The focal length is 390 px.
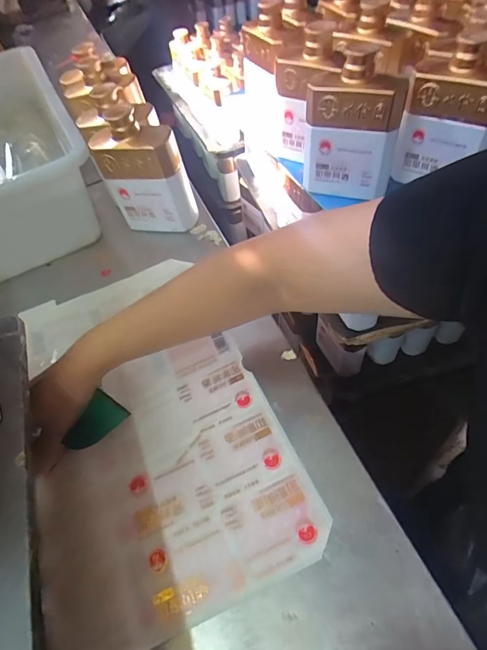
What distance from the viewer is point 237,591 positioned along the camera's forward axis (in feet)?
1.035

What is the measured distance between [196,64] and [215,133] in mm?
163

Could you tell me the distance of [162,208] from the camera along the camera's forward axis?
21.56 inches

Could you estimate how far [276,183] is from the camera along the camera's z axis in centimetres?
72.8

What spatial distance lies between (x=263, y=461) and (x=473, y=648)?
0.647 feet

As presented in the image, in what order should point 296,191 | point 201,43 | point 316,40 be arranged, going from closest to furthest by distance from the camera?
point 316,40, point 296,191, point 201,43

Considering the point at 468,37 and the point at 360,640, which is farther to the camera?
the point at 468,37

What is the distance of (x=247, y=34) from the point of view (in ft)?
1.891

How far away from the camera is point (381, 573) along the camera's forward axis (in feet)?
1.002

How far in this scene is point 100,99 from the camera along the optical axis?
1.646 feet

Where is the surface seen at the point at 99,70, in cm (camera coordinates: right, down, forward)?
(-20.8, -36.7, 56.2)

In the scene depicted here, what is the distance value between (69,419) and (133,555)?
0.444 feet

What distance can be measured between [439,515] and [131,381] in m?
0.356

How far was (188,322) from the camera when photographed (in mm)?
362

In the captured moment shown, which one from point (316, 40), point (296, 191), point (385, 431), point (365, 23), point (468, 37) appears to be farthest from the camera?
point (385, 431)

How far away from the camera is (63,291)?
60.8cm

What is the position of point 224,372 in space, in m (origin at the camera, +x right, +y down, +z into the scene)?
(-0.021, 0.053, 0.430)

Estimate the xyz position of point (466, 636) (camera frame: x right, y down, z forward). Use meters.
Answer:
(0.158, 0.221, 0.276)

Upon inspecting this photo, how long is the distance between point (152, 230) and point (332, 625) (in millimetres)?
515

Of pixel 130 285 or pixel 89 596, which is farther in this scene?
pixel 130 285

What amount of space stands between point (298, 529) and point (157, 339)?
0.686 ft

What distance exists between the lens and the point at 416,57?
52.5cm

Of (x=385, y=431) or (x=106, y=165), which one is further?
(x=385, y=431)
